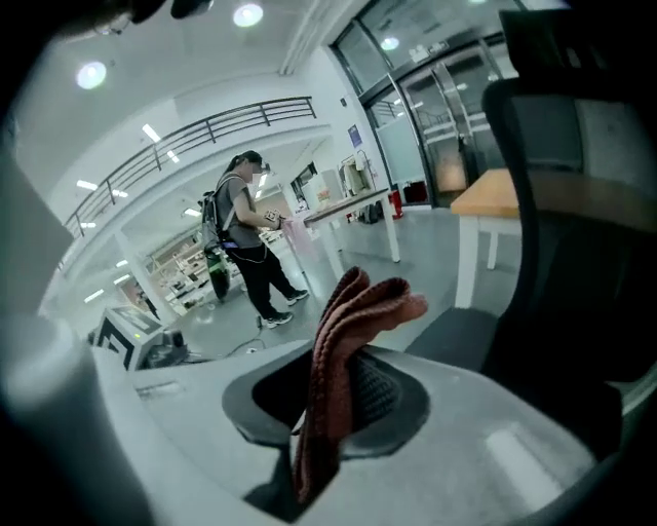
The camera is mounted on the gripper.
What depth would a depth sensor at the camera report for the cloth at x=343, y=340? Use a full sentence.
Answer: Looking through the camera, the cloth at x=343, y=340 is about 3.3 inches away.
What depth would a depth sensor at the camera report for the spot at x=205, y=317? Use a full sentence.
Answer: Looking through the camera, the spot at x=205, y=317 is about 82.2 inches away.
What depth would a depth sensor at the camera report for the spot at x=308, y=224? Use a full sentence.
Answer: Looking through the camera, the spot at x=308, y=224 is about 42.0 inches away.
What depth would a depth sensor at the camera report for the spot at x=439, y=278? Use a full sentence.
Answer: Looking through the camera, the spot at x=439, y=278 is about 43.9 inches away.
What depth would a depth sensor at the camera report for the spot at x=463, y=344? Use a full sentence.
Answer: Looking through the camera, the spot at x=463, y=344 is about 5.2 inches away.
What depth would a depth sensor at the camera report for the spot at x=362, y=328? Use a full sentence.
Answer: Looking through the camera, the spot at x=362, y=328 is about 3.4 inches away.
